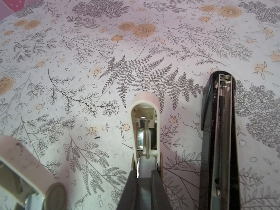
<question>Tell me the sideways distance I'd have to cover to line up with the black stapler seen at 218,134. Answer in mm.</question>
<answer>Estimate: 68 mm to the right.</answer>
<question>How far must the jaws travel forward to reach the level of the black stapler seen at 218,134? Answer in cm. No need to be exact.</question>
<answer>3 cm from the fingertips.</answer>
